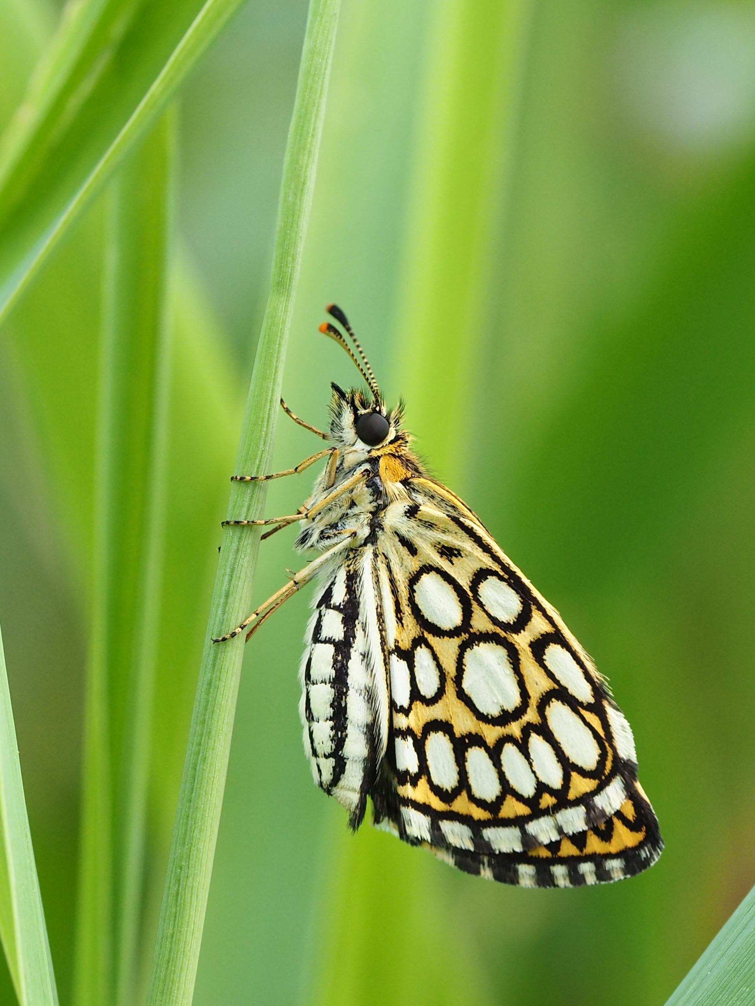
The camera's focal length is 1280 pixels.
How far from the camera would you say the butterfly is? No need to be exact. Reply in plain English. The camera's distance to the butterfly comes out to 0.05 m.
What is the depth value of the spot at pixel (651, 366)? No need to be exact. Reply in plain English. The spot at pixel (651, 366) sits 0.06 m from the camera.
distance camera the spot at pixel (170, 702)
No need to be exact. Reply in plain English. The depth of the spot at pixel (170, 702) is 0.05 m.
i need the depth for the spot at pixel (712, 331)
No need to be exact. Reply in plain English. In camera coordinates, the spot at pixel (712, 331) has a depth of 0.06 m.
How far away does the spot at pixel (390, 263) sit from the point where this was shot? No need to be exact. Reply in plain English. The estimated depth of the spot at pixel (390, 263) from the camera is 0.05 m.
